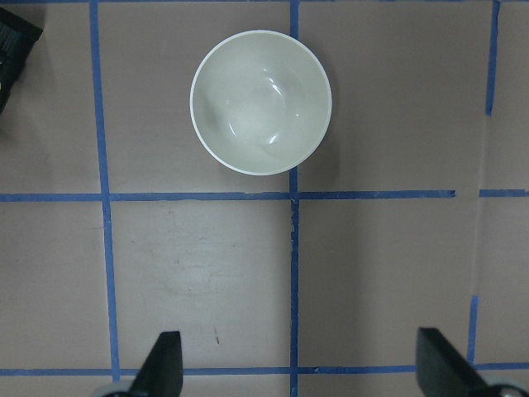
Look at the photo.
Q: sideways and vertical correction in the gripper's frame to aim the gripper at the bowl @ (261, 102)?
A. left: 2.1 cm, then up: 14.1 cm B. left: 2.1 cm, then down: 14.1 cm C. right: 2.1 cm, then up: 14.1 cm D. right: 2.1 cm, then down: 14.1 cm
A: A.
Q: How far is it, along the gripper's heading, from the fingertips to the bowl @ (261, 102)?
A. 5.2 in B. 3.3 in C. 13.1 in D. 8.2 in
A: C.
